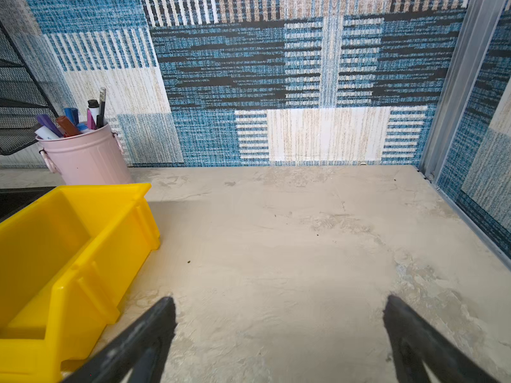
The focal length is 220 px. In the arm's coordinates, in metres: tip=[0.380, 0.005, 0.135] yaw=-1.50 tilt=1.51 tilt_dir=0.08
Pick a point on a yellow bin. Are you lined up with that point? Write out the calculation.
Yellow bin: at (43, 265)
Where the gripper would land if it went straight down: below the picture
Offset right in the picture ≈ -0.274 m
Offset up in the picture ≈ 0.118 m
Picture right, in the arm's axes = (cos(yaw), sin(yaw)) = (cos(-1.50), sin(-1.50)) = (0.071, -0.997)
Picture up, in the arm's axes = (-sin(yaw), cos(yaw)) = (0.997, 0.071)
Move = offset right · picture right + offset up · picture up = -0.274 · (0.071, -0.997) + 0.118 · (0.997, 0.071) = (0.098, 0.282) m
Target = tip + move = (0.380, 0.005) + (0.098, 0.282) = (0.478, 0.287) m
Distance to move = √(0.098² + 0.282²) = 0.299 m
Lined up (within 0.02 m)? 0.299 ≥ 0.02, so no
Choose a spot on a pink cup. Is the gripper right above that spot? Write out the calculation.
Pink cup: at (86, 159)
Where the gripper would land if it went straight down: below the picture
Offset right in the picture ≈ -0.307 m
Offset up in the picture ≈ 0.263 m
Picture right, in the arm's axes = (cos(yaw), sin(yaw)) = (cos(-1.50), sin(-1.50)) = (0.071, -0.997)
Picture up, in the arm's axes = (-sin(yaw), cos(yaw)) = (0.997, 0.071)
Move = offset right · picture right + offset up · picture up = -0.307 · (0.071, -0.997) + 0.263 · (0.997, 0.071) = (0.240, 0.325) m
Target = tip + move = (0.380, 0.005) + (0.240, 0.325) = (0.620, 0.330) m
Distance to move = √(0.240² + 0.325²) = 0.404 m
Lined up (within 0.02 m)? 0.404 ≥ 0.02, so no
